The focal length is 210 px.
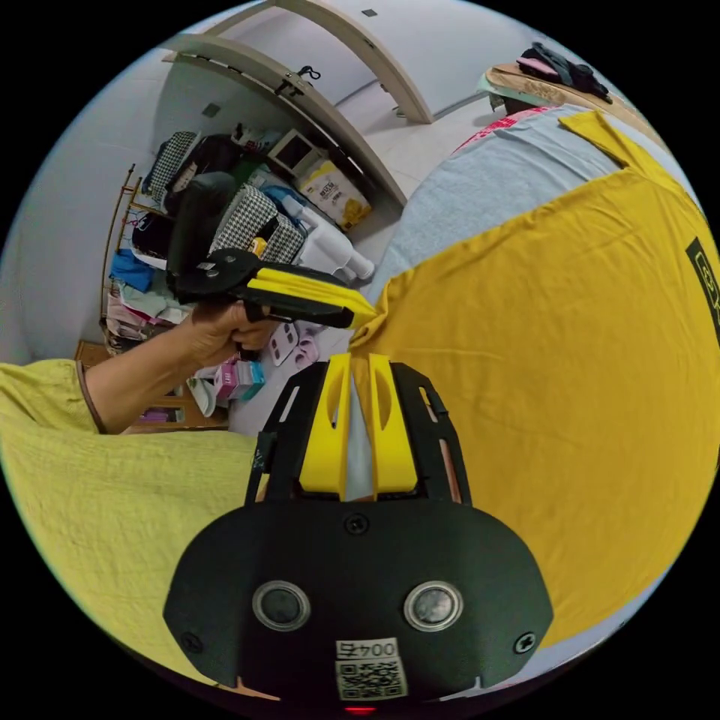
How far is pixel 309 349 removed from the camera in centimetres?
180.6

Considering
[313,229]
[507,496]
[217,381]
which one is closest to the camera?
[507,496]

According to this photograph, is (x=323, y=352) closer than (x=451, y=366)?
No

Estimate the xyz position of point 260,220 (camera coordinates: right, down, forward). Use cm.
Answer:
(-57.9, -83.3, 94.5)

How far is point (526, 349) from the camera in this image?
0.578 ft

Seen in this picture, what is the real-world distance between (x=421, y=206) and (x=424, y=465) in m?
0.373

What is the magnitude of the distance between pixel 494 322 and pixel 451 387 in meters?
0.087

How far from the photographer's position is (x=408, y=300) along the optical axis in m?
0.261

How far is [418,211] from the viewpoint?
279 mm

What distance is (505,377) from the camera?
7.27 inches

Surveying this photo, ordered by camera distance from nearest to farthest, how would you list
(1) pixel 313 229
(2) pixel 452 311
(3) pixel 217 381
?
(2) pixel 452 311 < (1) pixel 313 229 < (3) pixel 217 381

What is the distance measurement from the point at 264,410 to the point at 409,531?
100.60 inches

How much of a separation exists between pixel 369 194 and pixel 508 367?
2.157 meters

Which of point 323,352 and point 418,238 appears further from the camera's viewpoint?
point 323,352

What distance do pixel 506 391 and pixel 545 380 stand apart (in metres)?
0.044

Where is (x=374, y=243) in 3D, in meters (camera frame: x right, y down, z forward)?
(0.107, -0.993, 1.520)

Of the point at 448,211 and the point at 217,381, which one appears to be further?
the point at 217,381

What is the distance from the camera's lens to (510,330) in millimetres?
188

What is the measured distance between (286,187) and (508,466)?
1826 mm

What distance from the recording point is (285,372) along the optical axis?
205.5 centimetres

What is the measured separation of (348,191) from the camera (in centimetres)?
133.7

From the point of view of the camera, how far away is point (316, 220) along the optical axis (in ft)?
3.489

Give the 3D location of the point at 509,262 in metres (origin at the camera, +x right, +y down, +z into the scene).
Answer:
(0.177, -0.124, 0.194)
